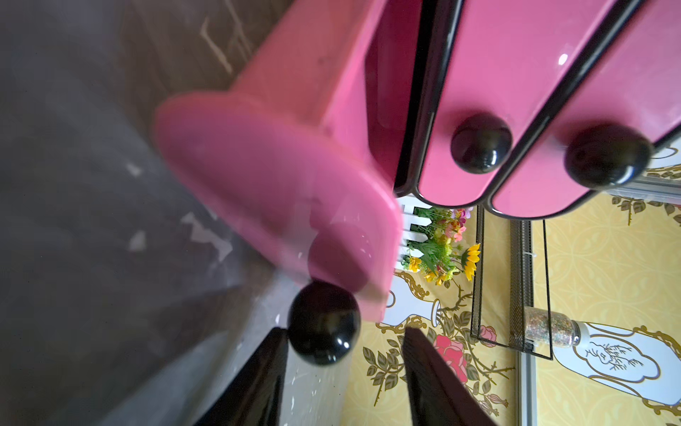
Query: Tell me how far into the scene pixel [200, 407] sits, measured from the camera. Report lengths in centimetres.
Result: 7.9
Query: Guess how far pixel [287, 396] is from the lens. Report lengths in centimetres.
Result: 16.1
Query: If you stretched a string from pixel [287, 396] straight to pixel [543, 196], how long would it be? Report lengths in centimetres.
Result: 22.4
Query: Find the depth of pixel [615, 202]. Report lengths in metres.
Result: 0.668
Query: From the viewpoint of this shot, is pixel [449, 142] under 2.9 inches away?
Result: no
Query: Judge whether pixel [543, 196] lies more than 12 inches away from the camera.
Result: no
